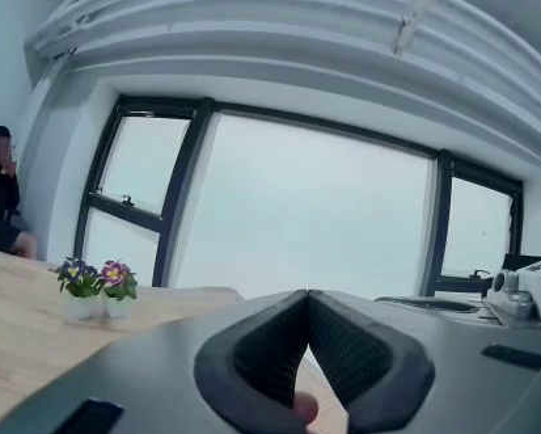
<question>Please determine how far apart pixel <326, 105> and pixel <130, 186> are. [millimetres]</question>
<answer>I get 1464 millimetres.</answer>
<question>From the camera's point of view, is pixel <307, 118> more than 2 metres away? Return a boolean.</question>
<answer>false</answer>
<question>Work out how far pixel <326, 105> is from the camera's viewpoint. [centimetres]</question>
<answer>I'd estimate 96.6 centimetres.</answer>
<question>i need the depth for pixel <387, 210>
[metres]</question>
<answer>I'd say 1.089 metres.</answer>
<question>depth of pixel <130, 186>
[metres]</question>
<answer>It's roughly 1.343 metres from the lens.</answer>
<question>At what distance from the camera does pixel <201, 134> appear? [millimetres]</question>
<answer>Roughly 1210 millimetres from the viewpoint.</answer>
